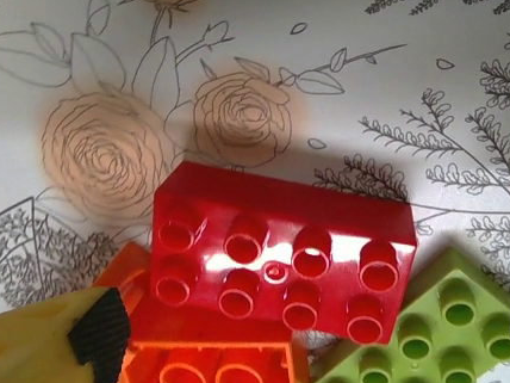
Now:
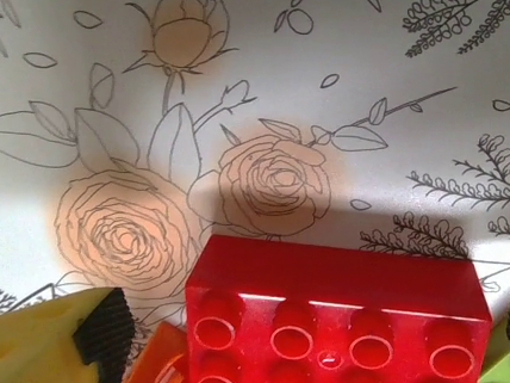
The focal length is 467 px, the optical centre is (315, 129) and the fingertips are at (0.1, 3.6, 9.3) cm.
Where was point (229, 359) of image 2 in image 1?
[186, 264]
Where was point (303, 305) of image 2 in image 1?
[256, 220]
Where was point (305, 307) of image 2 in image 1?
[257, 222]
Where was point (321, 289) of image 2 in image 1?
[273, 209]
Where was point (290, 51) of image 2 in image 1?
out of view
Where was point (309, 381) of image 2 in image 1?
[255, 288]
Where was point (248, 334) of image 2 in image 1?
[205, 242]
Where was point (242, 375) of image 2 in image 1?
[197, 279]
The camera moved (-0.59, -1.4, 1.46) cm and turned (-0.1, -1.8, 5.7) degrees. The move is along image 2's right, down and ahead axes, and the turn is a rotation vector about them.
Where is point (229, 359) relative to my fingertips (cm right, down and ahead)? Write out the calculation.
Same point in image 1: (186, 264)
Lens distortion: small
With the camera's turn undone = (186, 264) rotated by (0.1, 1.8, -5.7) degrees = (216, 273)
Shift in y = 273 - 359 = -86 px
Pixels from centre = 273 - 129 = 144 px
Depth = (focal length · move down - pixels from centre · move ahead) / shift = (467 · (-1.4) - 144 · 1.46) / (-86) = (-653.8 - 210.24) / (-86) = -864.04 / (-86) = 10.0 cm
Right of the camera = (x - centre x) · depth / focal length = (229 - 315) · 10.0 / 467 = -1.8 cm
Down from the camera = (y - centre y) · depth / focal length = (359 - 129) · 10.0 / 467 = 4.9 cm
From the fingertips = (right, down, depth) - fingertips = (-1.8, 4.9, 10.0) - (0.1, 3.6, 9.3) = (-1.9, 1.3, 0.7) cm
Between the fingers? maybe
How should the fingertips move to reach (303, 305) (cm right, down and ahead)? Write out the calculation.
Same point in image 1: (256, 220)
Lens distortion: small
With the camera's turn undone = (256, 220) rotated by (0.1, 1.8, -5.7) degrees = (280, 224)
Shift in y = 224 - 305 = -81 px
Pixels from centre = 224 - 129 = 95 px
Depth = (focal length · move down - pixels from centre · move ahead) / shift = (467 · (-1.4) - 95 · 1.46) / (-81) = (-653.8 - 138.7) / (-81) = -792.5 / (-81) = 9.8 cm
Right of the camera = (x - centre x) · depth / focal length = (303 - 315) · 9.8 / 467 = -0.3 cm
Down from the camera = (y - centre y) · depth / focal length = (305 - 129) · 9.8 / 467 = 3.7 cm
From the fingertips = (right, down, depth) - fingertips = (-0.3, 3.7, 9.8) - (0.1, 3.6, 9.3) = (-0.4, 0.1, 0.5) cm
Between the fingers? yes
